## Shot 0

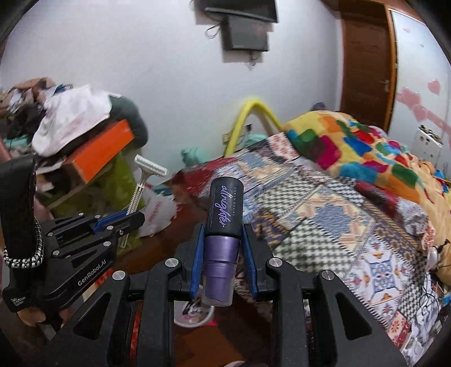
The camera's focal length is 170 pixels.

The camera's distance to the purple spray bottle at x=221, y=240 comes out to 10.1cm.
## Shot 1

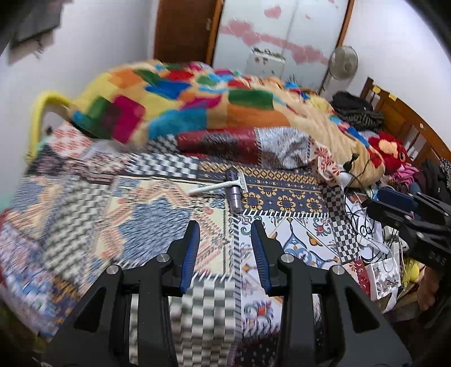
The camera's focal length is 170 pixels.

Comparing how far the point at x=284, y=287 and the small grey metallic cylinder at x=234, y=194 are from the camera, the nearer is the point at x=284, y=287.
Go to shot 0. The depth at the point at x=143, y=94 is 87.7cm.
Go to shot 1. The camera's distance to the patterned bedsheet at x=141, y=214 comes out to 26.4cm.
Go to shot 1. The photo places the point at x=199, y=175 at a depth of 34.0cm.
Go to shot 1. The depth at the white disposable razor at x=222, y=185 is 30.1cm.
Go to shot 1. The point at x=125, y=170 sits 32.2cm from the camera.
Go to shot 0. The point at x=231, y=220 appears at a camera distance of 10.5cm.
